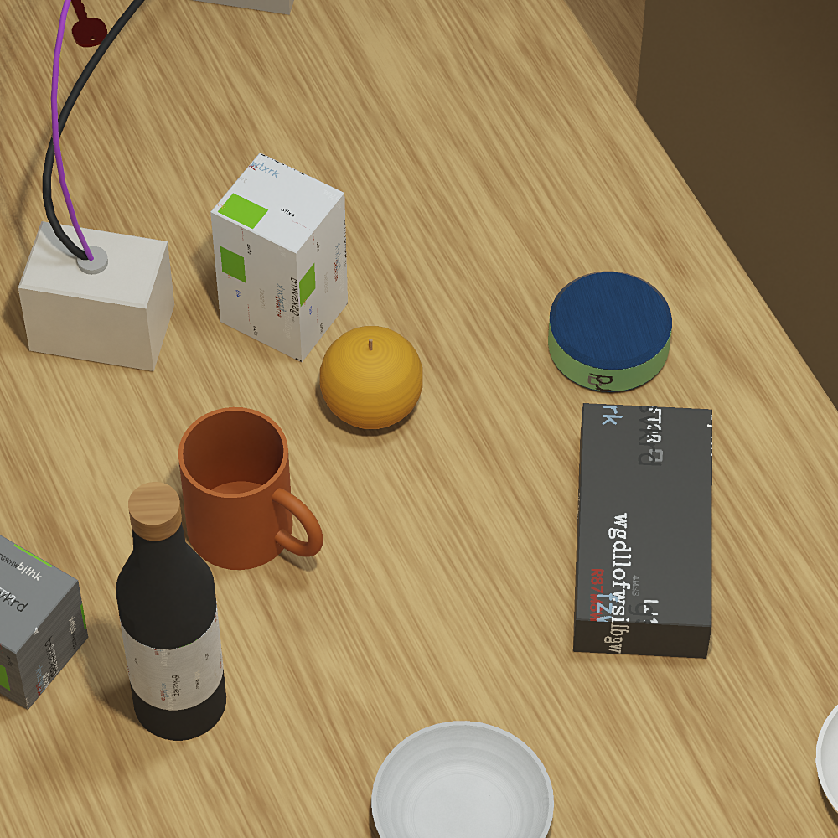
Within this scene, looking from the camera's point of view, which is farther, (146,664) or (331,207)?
(331,207)

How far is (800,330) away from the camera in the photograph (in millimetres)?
2947

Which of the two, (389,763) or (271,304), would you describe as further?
(271,304)

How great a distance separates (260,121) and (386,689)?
492 millimetres

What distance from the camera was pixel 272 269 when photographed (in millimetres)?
1979

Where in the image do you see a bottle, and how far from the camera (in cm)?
[169, 622], 176.2 cm

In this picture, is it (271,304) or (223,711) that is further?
(271,304)

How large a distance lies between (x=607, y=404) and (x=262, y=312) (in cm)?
24.8

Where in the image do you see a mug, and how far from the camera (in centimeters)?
(240, 467), 197.3 centimeters

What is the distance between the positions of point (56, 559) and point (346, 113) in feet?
1.422

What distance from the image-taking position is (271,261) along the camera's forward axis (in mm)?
1973

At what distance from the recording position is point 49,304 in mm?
2002

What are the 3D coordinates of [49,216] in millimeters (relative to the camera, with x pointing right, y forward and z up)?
(-250, 1986, 137)

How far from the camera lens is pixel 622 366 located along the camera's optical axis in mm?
2008

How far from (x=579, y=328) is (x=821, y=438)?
0.598ft

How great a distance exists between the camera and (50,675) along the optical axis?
6.219ft

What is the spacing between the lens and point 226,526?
1909 millimetres

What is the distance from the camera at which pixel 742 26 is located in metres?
2.814

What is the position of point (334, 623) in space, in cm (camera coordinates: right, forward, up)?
(-5.5, 192.8, -13.4)
